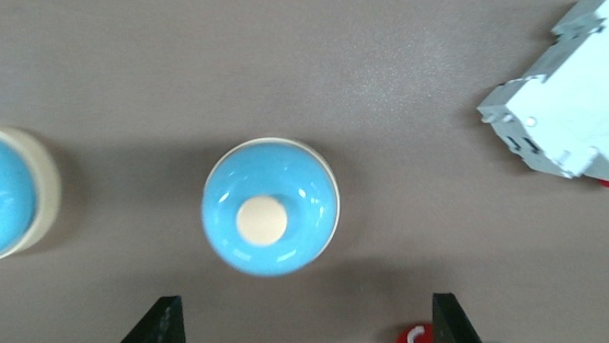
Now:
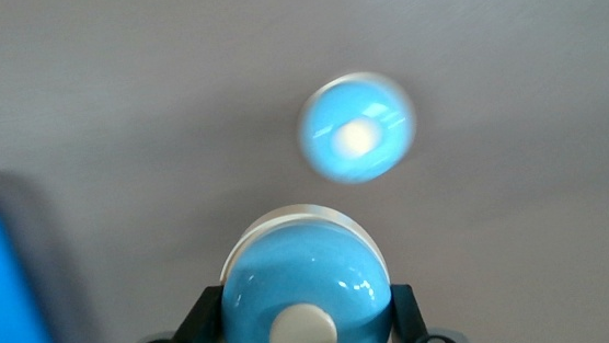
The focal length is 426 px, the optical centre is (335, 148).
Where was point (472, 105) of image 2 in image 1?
[136, 203]
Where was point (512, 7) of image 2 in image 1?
[202, 94]
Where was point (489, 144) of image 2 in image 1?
[149, 257]
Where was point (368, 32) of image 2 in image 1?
[21, 79]
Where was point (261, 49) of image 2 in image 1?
out of view
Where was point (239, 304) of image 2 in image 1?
moved
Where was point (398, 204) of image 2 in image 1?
[18, 309]
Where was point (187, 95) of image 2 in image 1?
out of view
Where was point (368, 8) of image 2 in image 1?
[27, 50]
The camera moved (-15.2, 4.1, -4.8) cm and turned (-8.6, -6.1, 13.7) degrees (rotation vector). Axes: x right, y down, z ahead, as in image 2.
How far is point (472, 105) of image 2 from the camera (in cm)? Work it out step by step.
Match in image 1: (136, 203)
Lens distortion: small
Without the rotation = (136, 203) rotated by (8.6, 6.1, -13.7) degrees = (201, 176)
Disparity in x = 201 - 472 = -271 px
Pixels from centre = 201 - 335 = -134 px
Depth = (focal length · move right - pixels from centre · move ahead) / disparity = (426 · (-15.2) - (-134) · (-4.8)) / (-271) = (-6475.2 - 643.2) / (-271) = -7118.4 / (-271) = 26.3 cm
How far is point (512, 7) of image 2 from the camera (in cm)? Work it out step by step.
Match in image 1: (202, 94)
Lens distortion: small
Without the rotation = (202, 94) rotated by (8.6, 6.1, -13.7) degrees = (231, 58)
Disparity in x = 231 - 512 = -281 px
Pixels from centre = 231 - 335 = -104 px
Depth = (focal length · move right - pixels from centre · move ahead) / disparity = (426 · (-15.2) - (-104) · (-4.8)) / (-281) = (-6475.2 - 499.2) / (-281) = -6974.4 / (-281) = 24.8 cm
